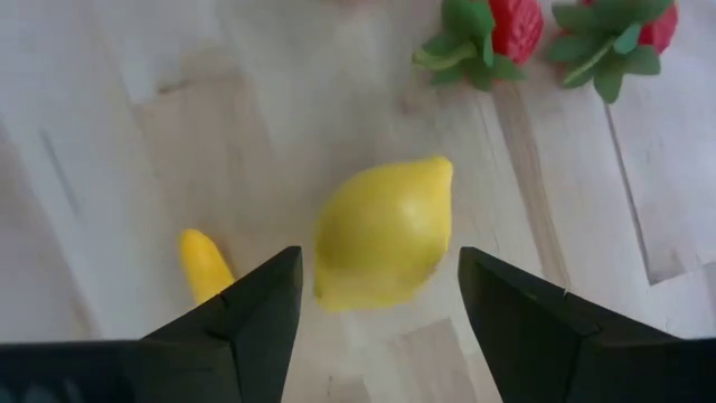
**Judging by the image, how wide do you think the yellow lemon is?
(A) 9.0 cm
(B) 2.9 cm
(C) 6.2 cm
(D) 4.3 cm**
(D) 4.3 cm

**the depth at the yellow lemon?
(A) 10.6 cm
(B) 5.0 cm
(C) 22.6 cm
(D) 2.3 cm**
(A) 10.6 cm

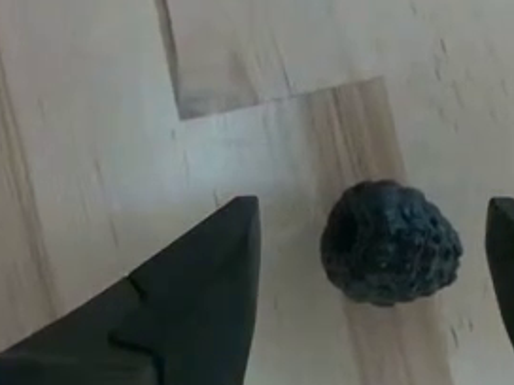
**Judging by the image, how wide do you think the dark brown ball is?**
2.6 cm

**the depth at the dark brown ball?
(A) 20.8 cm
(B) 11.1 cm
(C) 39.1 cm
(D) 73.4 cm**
(B) 11.1 cm

